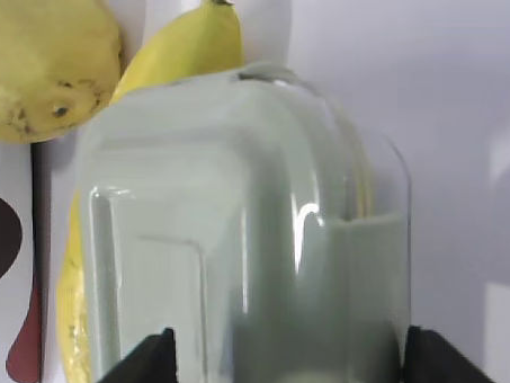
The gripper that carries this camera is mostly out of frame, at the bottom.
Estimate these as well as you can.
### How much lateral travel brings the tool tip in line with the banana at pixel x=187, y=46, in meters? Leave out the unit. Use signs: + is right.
-0.029

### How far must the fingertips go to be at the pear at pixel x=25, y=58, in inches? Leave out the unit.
6.3

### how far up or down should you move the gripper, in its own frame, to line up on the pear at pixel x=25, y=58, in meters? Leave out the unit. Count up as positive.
0.053

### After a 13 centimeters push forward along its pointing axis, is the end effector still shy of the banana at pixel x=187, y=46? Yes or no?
No

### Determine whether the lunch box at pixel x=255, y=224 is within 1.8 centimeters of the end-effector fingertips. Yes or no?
No

